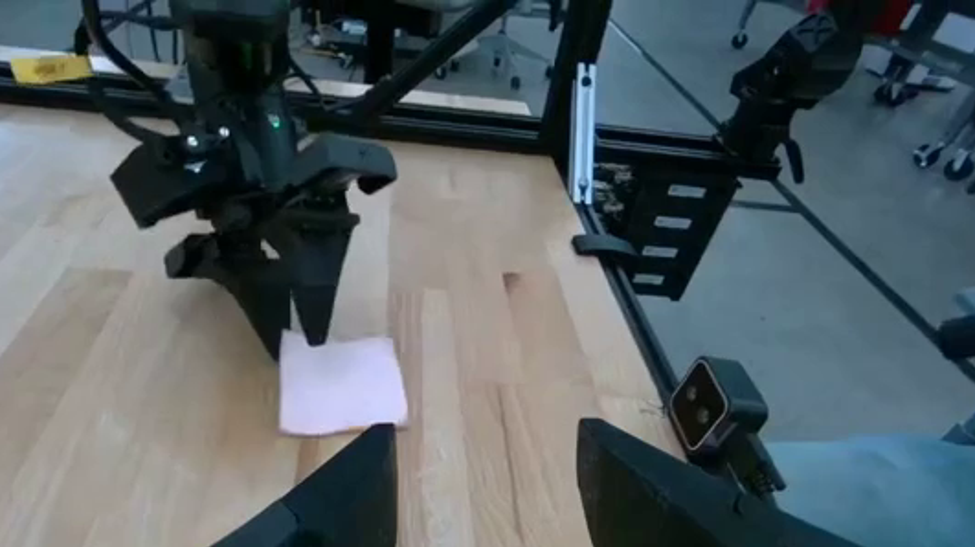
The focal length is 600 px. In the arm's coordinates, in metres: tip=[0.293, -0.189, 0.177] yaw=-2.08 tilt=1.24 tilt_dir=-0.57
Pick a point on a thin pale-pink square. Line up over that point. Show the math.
Thin pale-pink square: pixel (342, 384)
Spot straight below the gripper: below the picture
Error right in the picture ~ -0.033 m
Error up in the picture ~ 0.197 m
Picture right, in the arm's axes = (cos(yaw), sin(yaw)) = (cos(-2.08), sin(-2.08)) = (-0.487, -0.873)
Picture up, in the arm's axes = (-sin(yaw), cos(yaw)) = (0.873, -0.487)
Move = error right * picture right + error up * picture up = -0.033 * (-0.487, -0.873) + 0.197 * (0.873, -0.487) = (0.188, -0.067) m
Goal = tip + move = (0.293, -0.189) + (0.188, -0.067) = (0.481, -0.256) m
Distance to move = sqrt(0.188**2 + (-0.067)**2) = 0.200 m
Lined up already (within 0.02 m)? 0.200 >= 0.02, so no
